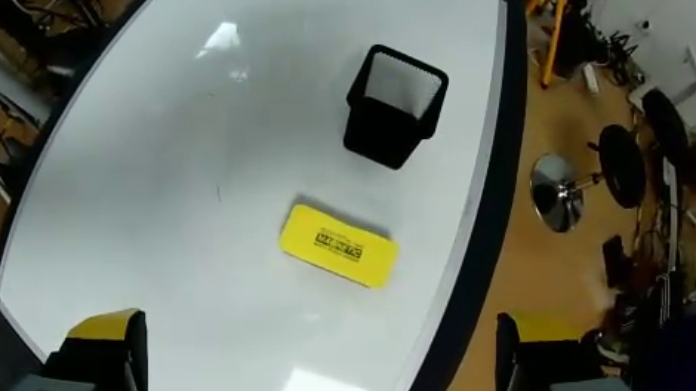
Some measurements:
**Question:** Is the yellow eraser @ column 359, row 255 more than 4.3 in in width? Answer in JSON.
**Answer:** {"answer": false}

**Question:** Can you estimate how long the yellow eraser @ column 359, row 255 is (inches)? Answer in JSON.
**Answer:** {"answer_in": 4.3}

